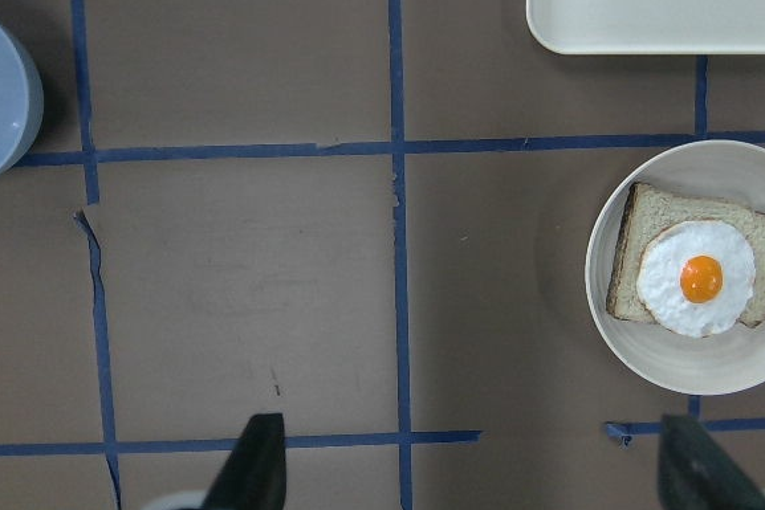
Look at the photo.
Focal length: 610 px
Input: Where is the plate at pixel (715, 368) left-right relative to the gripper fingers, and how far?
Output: That's 22.1cm to the right.
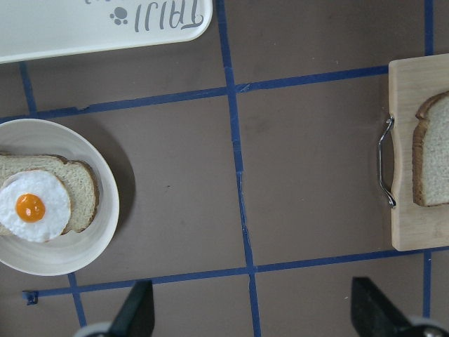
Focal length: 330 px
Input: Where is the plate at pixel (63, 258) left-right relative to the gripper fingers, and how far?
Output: That's 22.6cm to the left.
